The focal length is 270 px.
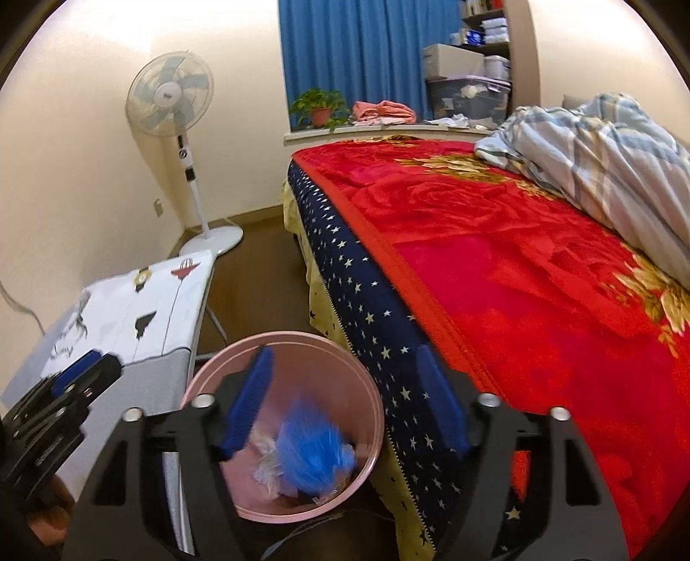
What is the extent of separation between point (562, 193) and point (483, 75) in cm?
210.3

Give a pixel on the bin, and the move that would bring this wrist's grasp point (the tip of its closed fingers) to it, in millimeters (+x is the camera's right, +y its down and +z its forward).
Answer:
(371, 401), offset (29, 98, 150)

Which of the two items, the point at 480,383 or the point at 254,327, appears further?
the point at 254,327

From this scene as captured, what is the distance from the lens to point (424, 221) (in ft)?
0.96

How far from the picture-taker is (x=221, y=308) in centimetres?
95.6

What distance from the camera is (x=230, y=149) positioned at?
1.28 meters

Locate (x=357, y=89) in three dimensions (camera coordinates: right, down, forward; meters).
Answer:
(0.108, -1.595, 1.754)

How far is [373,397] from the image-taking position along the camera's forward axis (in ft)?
0.90

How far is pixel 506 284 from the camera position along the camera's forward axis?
191mm

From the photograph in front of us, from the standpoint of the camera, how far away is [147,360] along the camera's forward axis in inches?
12.43

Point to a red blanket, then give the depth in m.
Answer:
(518, 268), 0.205 m

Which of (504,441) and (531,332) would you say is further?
(531,332)

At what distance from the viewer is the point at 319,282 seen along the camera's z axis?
17.08 inches

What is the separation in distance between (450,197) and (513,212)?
9.7 cm

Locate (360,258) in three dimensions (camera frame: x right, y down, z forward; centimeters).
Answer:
(1.7, -2.7, 28.4)

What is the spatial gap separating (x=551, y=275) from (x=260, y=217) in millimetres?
1608

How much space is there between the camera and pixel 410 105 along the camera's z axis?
75.62 inches

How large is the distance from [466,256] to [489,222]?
0.10m

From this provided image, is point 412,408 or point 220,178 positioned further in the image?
point 220,178

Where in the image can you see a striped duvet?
(604, 143)
